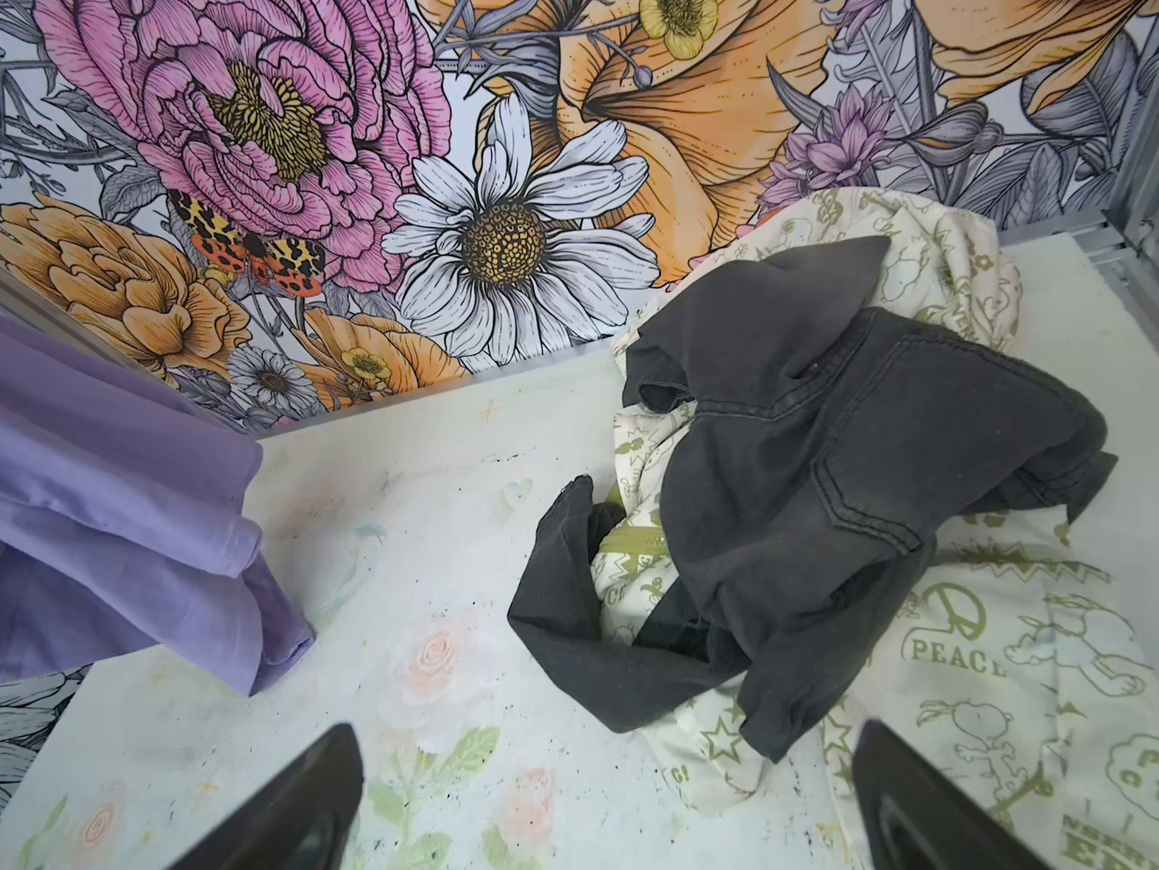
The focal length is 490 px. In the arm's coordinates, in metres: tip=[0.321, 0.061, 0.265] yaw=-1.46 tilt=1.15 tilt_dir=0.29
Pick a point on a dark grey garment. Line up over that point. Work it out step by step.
Dark grey garment: pixel (863, 429)
Spot straight below the gripper: (767, 830)
Error right in the image: about 0.095 m
Error up in the image: about 0.156 m
Image right, in the arm's axes = (cos(yaw), sin(yaw)) = (cos(-1.46), sin(-1.46)) = (0.111, -0.994)
Image up, in the arm's axes = (-sin(yaw), cos(yaw)) = (0.994, 0.111)
Move = error right * image right + error up * image up = 0.095 * (0.111, -0.994) + 0.156 * (0.994, 0.111) = (0.166, -0.077) m
New position = tip + move = (0.321, 0.061) + (0.166, -0.077) = (0.487, -0.016) m
Length of the move = sqrt(0.166^2 + (-0.077)^2) = 0.183 m
Already lined up (within 0.02 m)? 0.183 >= 0.02, so no
